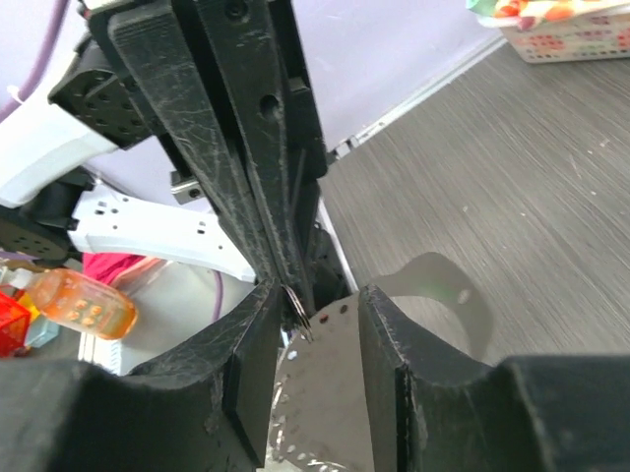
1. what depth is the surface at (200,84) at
approximately 14.8 centimetres
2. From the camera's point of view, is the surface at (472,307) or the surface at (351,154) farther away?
the surface at (351,154)
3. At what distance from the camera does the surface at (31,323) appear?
approximately 266.3 centimetres
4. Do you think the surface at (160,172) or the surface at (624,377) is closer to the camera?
the surface at (624,377)
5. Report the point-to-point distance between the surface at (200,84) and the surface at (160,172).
approximately 63.8 centimetres
